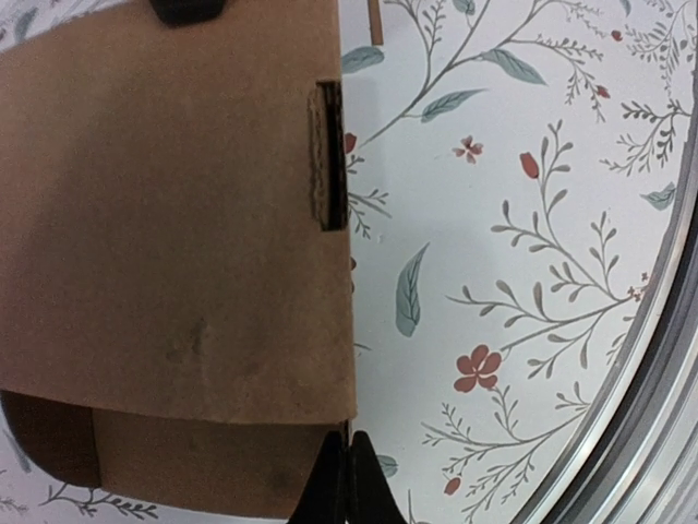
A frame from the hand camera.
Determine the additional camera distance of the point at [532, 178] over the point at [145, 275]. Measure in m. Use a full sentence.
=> With the point at [145, 275] set to zero depth, the point at [532, 178] sits at 0.064 meters.
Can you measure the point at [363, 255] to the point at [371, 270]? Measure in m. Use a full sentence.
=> Measured point to point, the point at [363, 255] and the point at [371, 270] are 0.006 meters apart.
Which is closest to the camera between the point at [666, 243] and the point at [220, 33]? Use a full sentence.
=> For the point at [666, 243] versus the point at [220, 33], closer to the camera is the point at [220, 33].
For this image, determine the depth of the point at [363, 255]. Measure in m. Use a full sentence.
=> The image puts the point at [363, 255] at a depth of 0.127 meters.
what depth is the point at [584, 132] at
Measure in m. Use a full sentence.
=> The range from the camera to the point at [584, 132] is 0.130 meters.
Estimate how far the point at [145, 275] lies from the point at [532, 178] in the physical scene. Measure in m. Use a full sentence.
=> Going straight from the point at [532, 178] to the point at [145, 275] covers 0.132 meters.
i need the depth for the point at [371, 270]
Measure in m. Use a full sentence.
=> In this image, the depth of the point at [371, 270] is roughly 0.127 meters.
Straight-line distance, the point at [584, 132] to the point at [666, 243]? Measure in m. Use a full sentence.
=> The point at [666, 243] lies at a distance from the point at [584, 132] of about 0.069 meters.
